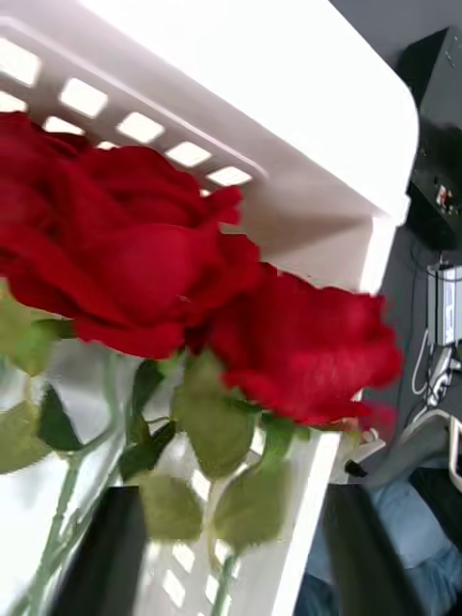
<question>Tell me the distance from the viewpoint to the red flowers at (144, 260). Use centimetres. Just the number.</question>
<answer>12.0</answer>
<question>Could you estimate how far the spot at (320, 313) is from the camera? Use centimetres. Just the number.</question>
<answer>14.4</answer>
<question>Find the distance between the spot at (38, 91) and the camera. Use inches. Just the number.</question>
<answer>5.8</answer>
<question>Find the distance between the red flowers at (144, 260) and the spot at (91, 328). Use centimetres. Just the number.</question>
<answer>2.8</answer>
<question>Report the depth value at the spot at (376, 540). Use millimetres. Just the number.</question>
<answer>91</answer>
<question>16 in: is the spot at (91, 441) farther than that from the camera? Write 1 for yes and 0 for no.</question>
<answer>0</answer>
